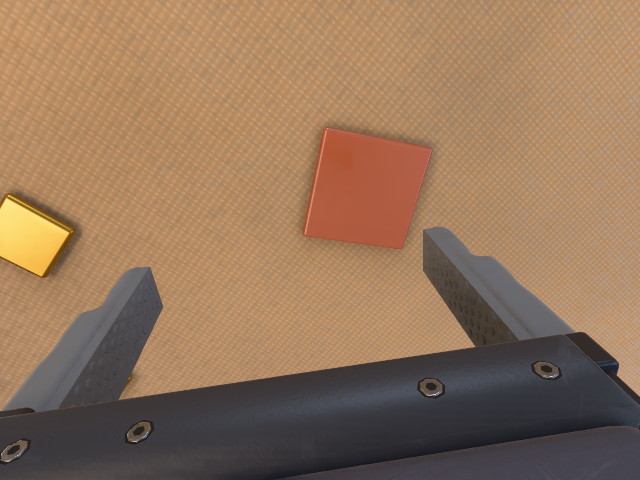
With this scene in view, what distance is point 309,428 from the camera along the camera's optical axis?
2.50 inches

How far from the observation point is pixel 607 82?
244 millimetres

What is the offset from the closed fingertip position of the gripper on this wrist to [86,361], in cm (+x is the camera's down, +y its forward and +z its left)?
(2.1, -5.7, 5.1)

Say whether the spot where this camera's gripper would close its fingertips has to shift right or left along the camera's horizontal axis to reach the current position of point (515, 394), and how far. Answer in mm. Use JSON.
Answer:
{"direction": "right", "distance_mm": 44}

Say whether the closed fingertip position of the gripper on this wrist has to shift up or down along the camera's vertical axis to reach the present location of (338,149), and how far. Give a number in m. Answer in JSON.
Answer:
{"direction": "up", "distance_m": 0.065}

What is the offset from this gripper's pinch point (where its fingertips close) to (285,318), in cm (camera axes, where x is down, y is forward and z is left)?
(4.4, 11.7, 1.3)

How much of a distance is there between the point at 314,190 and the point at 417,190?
6.6cm

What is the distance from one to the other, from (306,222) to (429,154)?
87 millimetres

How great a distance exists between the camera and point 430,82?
23.0 cm

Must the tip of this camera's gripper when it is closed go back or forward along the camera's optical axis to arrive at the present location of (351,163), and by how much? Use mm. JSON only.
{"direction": "forward", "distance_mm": 74}

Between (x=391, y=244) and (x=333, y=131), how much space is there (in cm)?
8.5

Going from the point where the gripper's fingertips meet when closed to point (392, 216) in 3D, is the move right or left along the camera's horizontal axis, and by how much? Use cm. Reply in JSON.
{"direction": "right", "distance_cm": 5.9}

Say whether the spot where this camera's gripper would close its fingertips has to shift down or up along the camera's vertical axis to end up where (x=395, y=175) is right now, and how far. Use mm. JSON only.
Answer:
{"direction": "up", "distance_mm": 52}

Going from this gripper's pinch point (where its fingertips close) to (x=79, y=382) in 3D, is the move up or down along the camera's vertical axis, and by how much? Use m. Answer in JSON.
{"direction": "down", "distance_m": 0.025}

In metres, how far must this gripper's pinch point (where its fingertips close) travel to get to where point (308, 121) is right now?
0.104

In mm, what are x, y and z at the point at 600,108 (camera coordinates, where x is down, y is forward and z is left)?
(-84, 250, -179)

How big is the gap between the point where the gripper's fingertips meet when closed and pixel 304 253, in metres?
0.099

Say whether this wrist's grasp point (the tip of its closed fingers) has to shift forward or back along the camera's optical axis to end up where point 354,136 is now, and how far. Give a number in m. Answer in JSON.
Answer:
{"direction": "forward", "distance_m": 0.068}

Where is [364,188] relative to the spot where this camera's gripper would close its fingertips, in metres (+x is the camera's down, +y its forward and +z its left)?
(-0.044, 0.082, -0.039)

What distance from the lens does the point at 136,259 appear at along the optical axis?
0.248 meters
